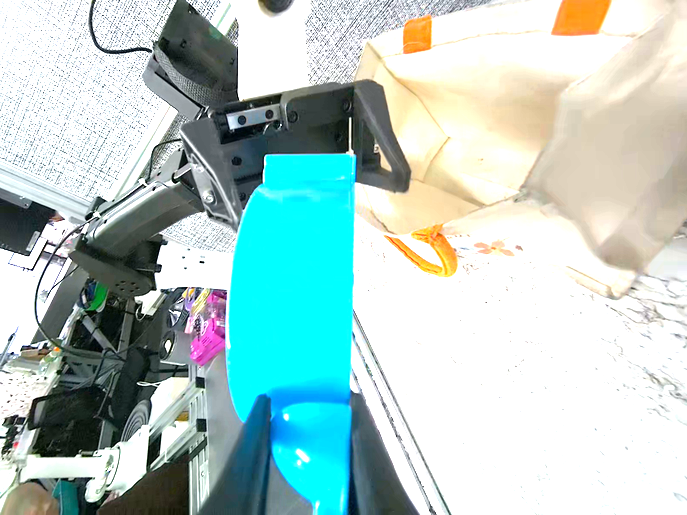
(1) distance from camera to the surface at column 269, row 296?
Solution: 85 millimetres
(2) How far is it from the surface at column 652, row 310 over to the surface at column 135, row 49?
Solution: 835 millimetres
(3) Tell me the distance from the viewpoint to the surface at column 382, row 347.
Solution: 519 millimetres
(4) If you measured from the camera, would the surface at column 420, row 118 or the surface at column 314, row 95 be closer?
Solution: the surface at column 314, row 95
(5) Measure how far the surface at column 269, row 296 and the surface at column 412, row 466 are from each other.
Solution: 444 millimetres
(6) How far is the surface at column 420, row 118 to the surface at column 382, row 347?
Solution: 377 millimetres
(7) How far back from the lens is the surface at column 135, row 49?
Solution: 485 millimetres
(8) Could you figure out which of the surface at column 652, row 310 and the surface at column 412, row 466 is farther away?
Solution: the surface at column 412, row 466
